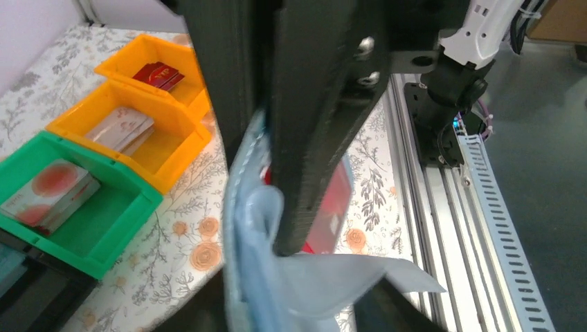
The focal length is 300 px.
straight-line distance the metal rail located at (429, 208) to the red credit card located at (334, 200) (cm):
34.8
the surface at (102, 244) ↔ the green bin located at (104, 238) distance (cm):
0.7
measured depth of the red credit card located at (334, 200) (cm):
15.0
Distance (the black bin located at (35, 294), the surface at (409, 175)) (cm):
52.7
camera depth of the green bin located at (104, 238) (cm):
34.9
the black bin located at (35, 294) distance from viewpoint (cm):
35.5
